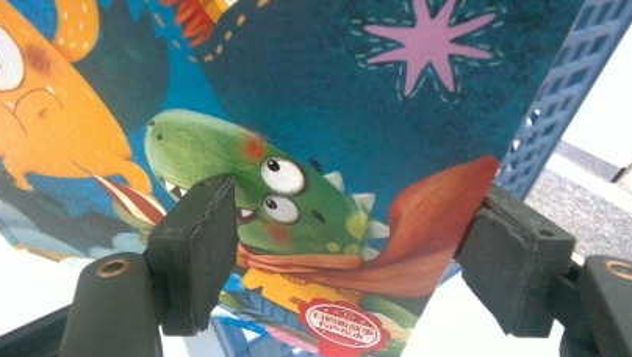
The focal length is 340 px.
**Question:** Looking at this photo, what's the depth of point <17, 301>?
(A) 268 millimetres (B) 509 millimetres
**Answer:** (A)

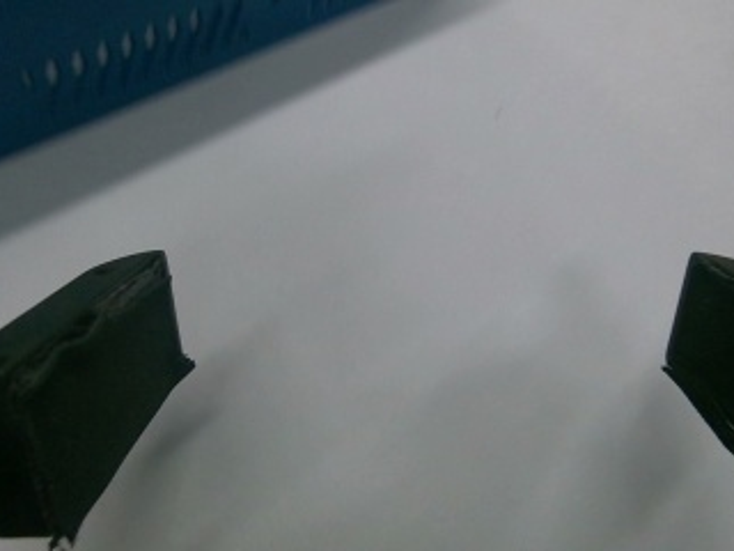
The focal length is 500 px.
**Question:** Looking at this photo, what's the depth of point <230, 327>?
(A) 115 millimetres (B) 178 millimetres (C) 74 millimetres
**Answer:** (A)

